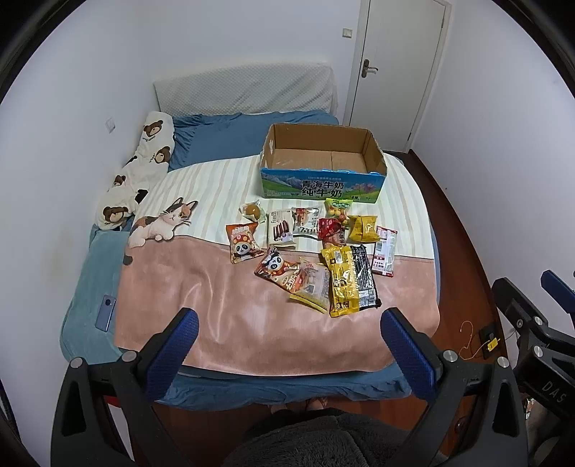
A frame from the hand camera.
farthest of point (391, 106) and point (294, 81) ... point (391, 106)
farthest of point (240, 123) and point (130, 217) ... point (240, 123)
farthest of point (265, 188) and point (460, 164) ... point (460, 164)
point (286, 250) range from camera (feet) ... 2
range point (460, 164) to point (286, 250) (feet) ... 6
